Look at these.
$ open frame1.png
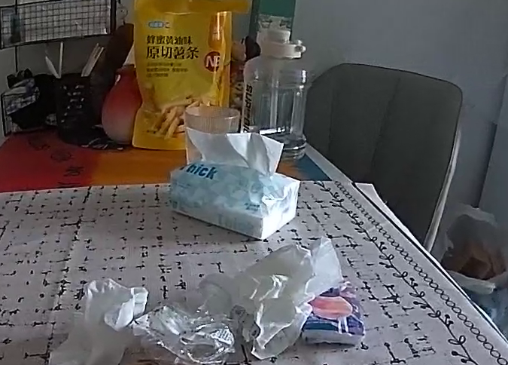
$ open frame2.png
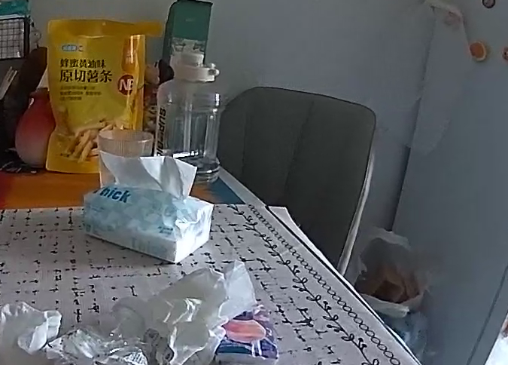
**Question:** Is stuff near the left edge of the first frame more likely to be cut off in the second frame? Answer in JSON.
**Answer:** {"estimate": "yes"}

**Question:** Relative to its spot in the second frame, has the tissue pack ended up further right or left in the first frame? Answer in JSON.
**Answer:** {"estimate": "right"}

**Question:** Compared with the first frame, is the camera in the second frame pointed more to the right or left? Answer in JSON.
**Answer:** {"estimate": "right"}

